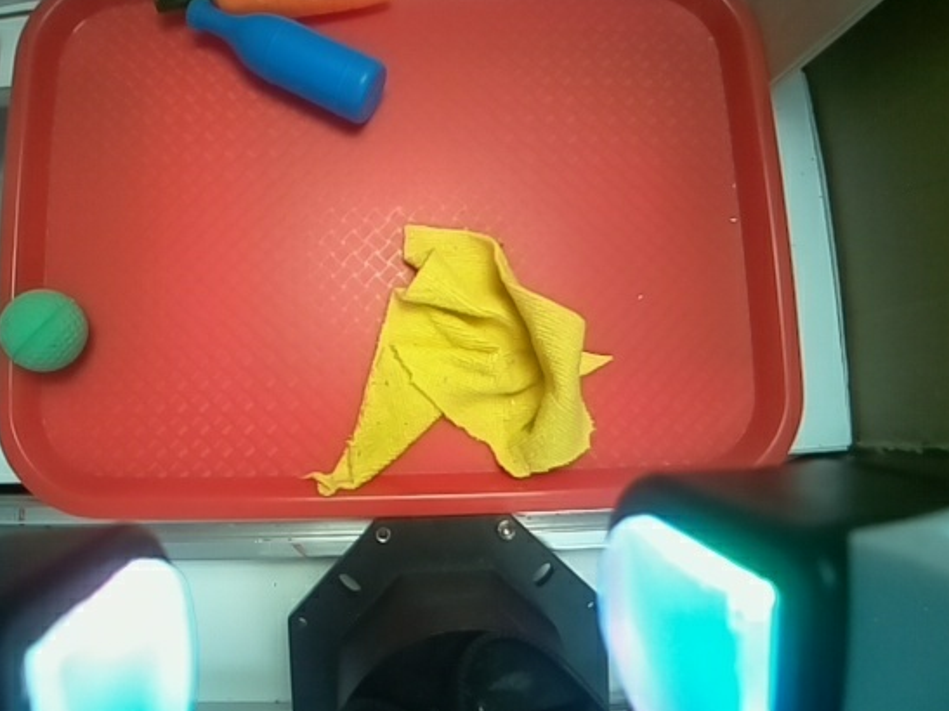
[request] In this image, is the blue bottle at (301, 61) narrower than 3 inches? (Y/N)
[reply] Y
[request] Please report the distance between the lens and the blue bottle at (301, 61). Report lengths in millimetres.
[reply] 278
